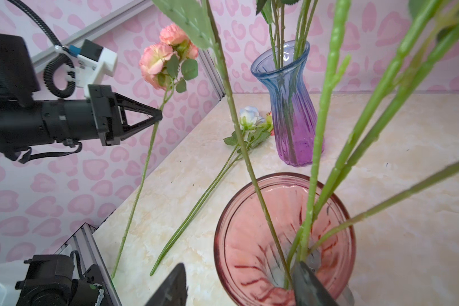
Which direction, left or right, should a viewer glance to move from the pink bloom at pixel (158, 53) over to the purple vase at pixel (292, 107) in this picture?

right

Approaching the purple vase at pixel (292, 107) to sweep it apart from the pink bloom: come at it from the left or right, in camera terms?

left

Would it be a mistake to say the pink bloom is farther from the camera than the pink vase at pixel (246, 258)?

no

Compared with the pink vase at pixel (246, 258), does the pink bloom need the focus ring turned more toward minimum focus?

no

